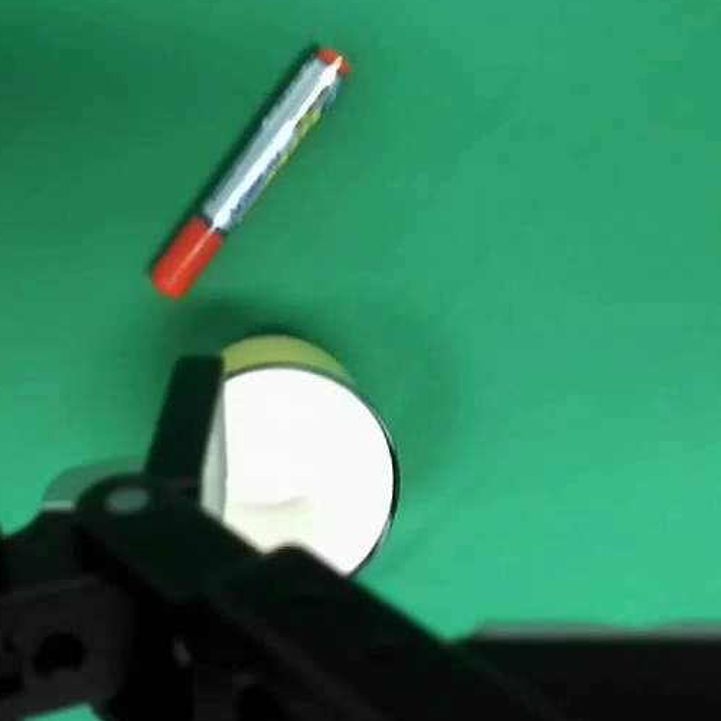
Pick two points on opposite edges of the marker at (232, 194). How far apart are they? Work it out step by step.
Actual size ≈ 12.9 cm
Opposite edges: (160, 290), (338, 54)
Size in the image = √((338 − 160)² + (290 − 54)²) = 296 px
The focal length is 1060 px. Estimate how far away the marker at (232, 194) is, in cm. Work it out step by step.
Distance = focal length × actual size / size in the image = 1060 × 12.9 / 296 = 46.2 cm
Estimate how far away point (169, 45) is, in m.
0.464
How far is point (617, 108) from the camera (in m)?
0.486
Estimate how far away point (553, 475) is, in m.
0.508
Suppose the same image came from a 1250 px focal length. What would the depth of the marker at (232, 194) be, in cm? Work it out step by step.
Distance = focal length × actual size / size in the image = 1250 × 12.9 / 296 = 54.5 cm
